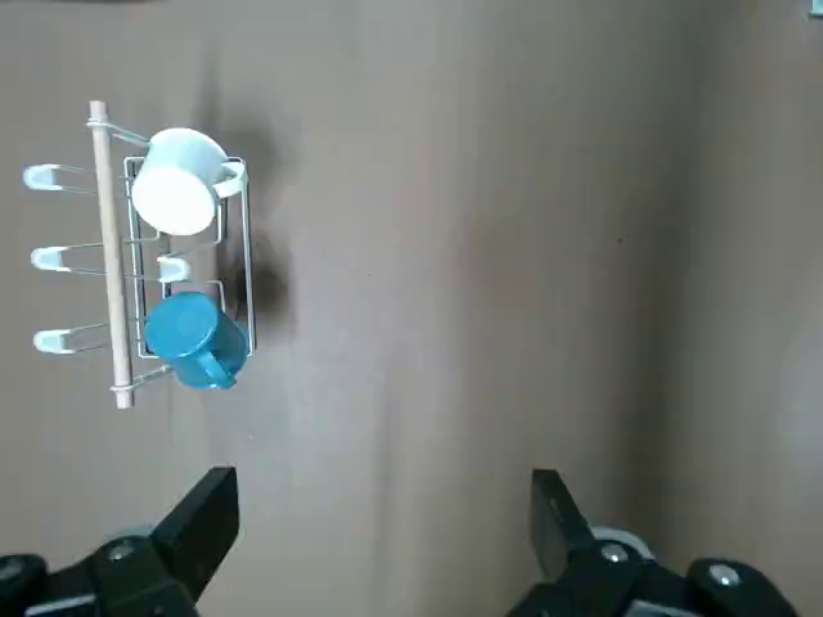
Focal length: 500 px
Lining my fingers up with the white cup near (183, 180) takes a sideways move of 18.4 centimetres left.
Lining up the fingers on the rack near (112, 256) means moving them 24.1 centimetres left and 6.7 centimetres up.
The fingertips would draw even with the blue cup near (196, 339) after a forward move of 26.7 centimetres.
